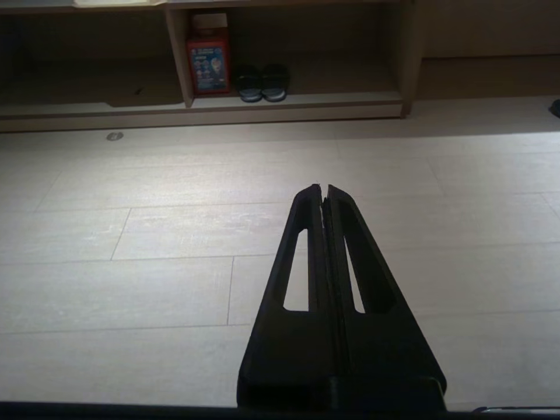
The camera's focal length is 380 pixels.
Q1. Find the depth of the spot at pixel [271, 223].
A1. It's roughly 1.05 meters from the lens.

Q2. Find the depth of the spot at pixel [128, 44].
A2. It's roughly 1.72 meters from the lens.

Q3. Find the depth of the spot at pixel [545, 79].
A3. It's roughly 1.61 meters from the lens.

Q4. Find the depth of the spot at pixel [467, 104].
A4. It's roughly 1.48 meters from the lens.

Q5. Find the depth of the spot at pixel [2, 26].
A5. It's roughly 1.58 meters from the lens.

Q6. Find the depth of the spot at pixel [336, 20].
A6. It's roughly 1.66 meters from the lens.

